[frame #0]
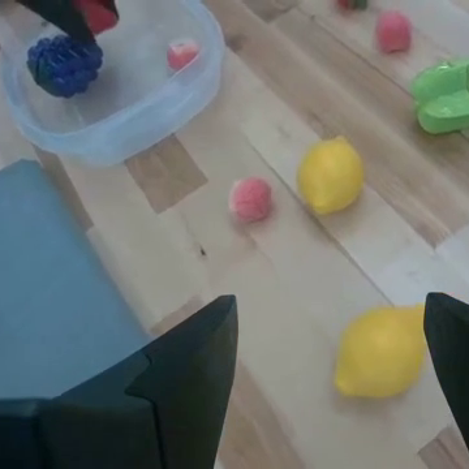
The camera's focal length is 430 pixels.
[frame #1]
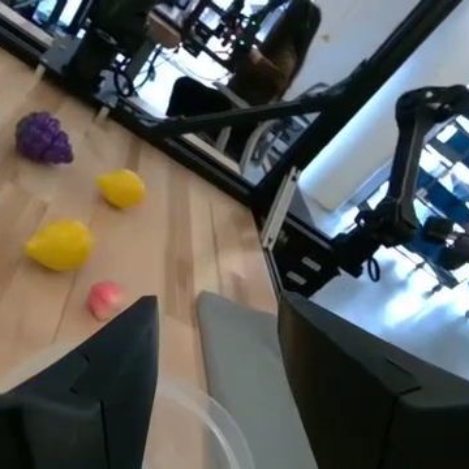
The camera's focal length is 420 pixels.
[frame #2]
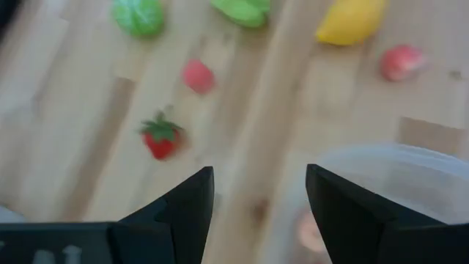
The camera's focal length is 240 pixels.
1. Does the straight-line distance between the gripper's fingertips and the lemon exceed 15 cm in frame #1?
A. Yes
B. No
A.
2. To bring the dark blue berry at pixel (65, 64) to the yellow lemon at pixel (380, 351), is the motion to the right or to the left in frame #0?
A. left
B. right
B.
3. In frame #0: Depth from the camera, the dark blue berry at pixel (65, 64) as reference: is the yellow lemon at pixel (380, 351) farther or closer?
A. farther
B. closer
B.
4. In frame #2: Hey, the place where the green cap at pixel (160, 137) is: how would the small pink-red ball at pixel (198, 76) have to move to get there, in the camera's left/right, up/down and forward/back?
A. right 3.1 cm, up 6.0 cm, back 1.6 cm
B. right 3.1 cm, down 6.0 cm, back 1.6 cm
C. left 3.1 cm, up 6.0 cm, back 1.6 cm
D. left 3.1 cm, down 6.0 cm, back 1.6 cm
D.
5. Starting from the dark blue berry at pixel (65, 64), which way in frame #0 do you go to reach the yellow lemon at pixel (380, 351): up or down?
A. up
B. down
B.
